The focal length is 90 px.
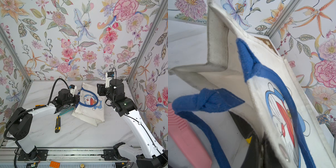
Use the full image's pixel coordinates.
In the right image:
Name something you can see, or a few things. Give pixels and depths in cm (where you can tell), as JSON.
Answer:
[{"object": "blue strap", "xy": [204, 100]}, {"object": "pink art knife", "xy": [179, 131], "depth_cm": 19.1}]

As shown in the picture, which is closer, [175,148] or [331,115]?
[175,148]

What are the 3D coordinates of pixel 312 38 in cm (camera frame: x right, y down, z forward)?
(34.8, -24.1, 49.7)

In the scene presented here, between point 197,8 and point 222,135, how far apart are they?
0.401m

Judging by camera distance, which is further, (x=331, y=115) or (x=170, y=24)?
(x=331, y=115)

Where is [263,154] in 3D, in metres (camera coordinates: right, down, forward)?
(0.009, 0.049, 0.070)

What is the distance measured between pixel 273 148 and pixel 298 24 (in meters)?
0.656

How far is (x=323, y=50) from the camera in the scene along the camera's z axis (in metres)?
0.472

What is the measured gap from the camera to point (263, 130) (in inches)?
2.90

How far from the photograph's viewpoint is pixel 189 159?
184mm

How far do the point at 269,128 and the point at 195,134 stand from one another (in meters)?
0.195

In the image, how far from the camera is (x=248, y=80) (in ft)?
0.243

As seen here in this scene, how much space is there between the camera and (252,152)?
67 millimetres

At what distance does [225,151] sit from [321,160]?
0.682 feet

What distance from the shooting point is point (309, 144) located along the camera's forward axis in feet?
0.613

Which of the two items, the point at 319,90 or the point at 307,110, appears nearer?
the point at 307,110

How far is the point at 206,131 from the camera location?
0.707ft

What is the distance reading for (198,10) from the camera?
1.169 ft
